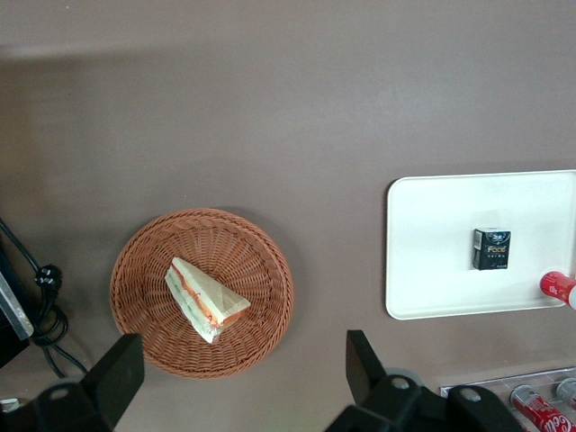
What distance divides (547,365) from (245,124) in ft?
2.506

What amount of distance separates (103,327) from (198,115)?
1.335 ft

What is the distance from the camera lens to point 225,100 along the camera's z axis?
563 mm

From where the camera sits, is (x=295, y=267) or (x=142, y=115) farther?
(x=295, y=267)

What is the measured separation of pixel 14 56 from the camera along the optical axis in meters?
0.526

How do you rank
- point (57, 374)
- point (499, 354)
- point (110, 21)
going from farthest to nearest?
point (499, 354) > point (57, 374) > point (110, 21)

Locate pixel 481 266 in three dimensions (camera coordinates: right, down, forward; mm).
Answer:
(345, 83, 625)

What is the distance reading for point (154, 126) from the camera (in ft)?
1.840

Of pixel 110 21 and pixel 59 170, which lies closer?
pixel 110 21

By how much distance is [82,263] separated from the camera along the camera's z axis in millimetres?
592

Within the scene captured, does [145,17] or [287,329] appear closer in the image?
[145,17]

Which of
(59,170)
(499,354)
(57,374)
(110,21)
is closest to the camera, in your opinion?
(110,21)

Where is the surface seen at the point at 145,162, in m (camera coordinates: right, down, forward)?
(-0.238, -0.095, 0.570)

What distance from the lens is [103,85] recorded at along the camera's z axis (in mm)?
543

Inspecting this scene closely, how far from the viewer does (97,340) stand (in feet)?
2.034

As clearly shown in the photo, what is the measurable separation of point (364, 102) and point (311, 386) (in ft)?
1.748

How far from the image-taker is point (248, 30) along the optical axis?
546mm

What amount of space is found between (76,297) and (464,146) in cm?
72.7

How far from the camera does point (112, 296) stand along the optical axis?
1.811 feet

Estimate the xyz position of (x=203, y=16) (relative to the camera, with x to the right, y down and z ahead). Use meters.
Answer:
(-0.134, -0.316, 0.537)

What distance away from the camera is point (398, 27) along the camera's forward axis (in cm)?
56.4

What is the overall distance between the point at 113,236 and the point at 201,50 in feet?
1.103

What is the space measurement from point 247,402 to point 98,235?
41.4 cm
